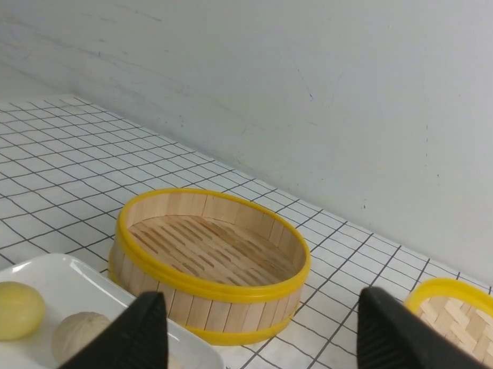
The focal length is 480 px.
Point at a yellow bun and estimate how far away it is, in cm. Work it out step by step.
Position in the image: (9, 309)
Endpoints: (8, 281), (8, 340)
Span in the image = 340 - 281 = 59 px
True span ≈ 4.9 cm
Depth = focal length * true span / span in the image = 480 * 4.9 / 59 = 39.9 cm
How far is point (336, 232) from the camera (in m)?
0.79
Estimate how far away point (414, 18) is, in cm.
72.0
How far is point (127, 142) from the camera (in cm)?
93.4
